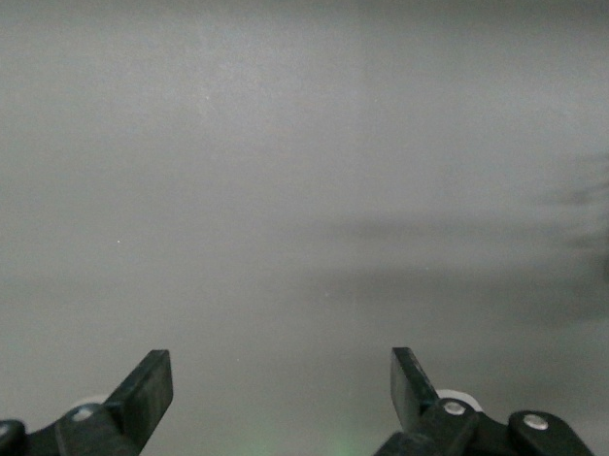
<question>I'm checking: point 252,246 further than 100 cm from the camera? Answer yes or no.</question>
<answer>No</answer>
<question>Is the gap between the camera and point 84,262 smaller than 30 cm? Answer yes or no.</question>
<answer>No</answer>
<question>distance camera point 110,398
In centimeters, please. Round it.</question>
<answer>About 12 cm</answer>
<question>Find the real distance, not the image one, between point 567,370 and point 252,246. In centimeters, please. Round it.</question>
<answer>About 54 cm</answer>
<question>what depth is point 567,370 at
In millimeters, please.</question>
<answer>About 599 mm</answer>
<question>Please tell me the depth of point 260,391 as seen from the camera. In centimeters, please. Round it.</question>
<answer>About 62 cm</answer>
